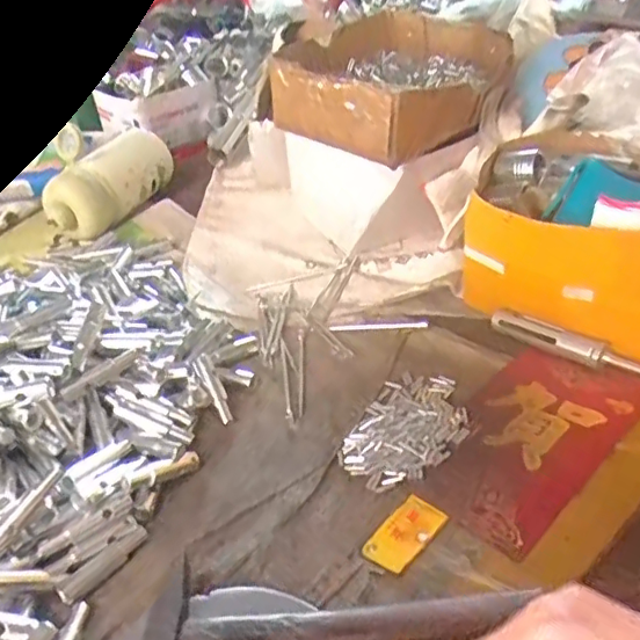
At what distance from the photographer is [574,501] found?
13.58 inches

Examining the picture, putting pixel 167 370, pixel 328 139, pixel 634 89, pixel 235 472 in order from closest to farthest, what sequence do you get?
pixel 235 472
pixel 167 370
pixel 634 89
pixel 328 139

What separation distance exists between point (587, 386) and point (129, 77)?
684 millimetres

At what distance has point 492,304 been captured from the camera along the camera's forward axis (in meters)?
0.479

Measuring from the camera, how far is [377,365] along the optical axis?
45.9 cm

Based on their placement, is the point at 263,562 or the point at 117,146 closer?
the point at 263,562

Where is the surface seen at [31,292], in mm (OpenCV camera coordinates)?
(-204, -19, 465)

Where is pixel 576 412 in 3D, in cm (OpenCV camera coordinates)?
(15.5, 5.6, 39.5)

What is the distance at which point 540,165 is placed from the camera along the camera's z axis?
1.637 feet

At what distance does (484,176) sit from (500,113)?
84 millimetres

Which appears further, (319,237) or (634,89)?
(319,237)

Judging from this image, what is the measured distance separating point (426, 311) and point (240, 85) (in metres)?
0.457

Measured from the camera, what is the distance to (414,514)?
35.0 cm

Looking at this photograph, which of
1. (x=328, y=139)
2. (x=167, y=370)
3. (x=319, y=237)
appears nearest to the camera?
(x=167, y=370)

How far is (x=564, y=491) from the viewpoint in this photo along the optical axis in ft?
1.151

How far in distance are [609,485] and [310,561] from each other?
0.165m

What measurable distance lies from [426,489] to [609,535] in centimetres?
9.4

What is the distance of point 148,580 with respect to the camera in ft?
1.105

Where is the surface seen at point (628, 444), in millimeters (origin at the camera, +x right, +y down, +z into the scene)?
(177, 71, 375)

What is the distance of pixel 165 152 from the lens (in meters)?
0.695

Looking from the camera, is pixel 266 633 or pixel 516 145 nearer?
pixel 266 633

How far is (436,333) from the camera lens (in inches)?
18.97

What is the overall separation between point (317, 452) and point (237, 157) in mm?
454
